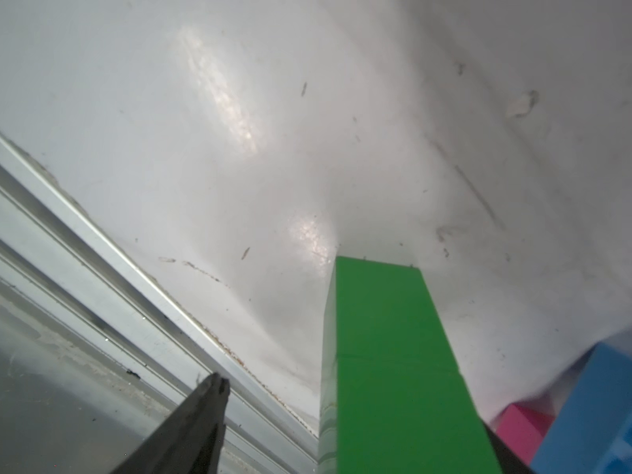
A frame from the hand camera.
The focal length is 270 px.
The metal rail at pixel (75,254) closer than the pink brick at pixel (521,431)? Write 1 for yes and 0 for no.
1

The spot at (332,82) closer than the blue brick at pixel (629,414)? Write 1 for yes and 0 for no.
1

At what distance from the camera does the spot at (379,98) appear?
~7.0 cm

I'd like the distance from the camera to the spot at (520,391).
~13.0 cm

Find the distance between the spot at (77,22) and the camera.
~6.6 cm

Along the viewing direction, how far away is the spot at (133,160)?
~8.3 cm

